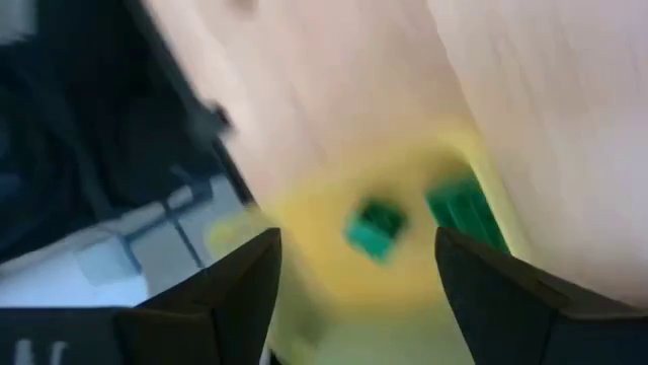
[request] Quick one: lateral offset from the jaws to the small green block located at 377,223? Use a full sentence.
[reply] The TCP must translate sideways to align with the small green block located at 377,223, by 2.3 centimeters to the right.
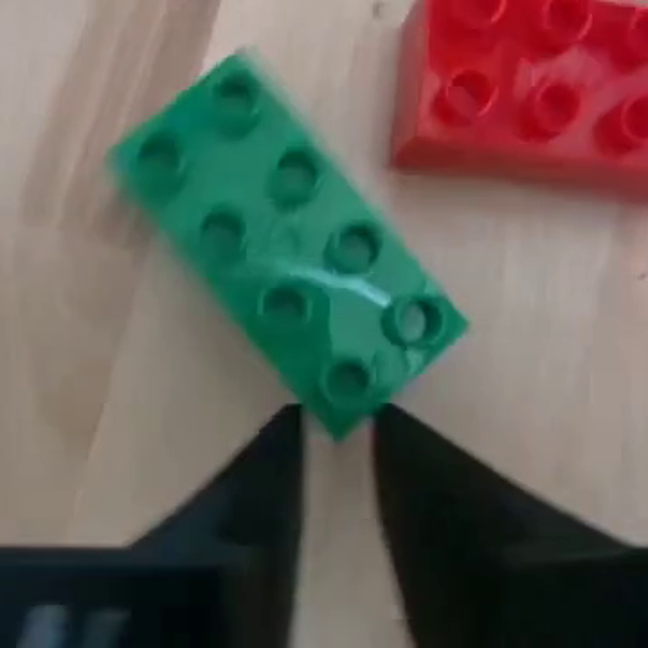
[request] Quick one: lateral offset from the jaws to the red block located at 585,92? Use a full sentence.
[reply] The TCP must translate sideways to align with the red block located at 585,92, by 4.6 centimeters to the right.
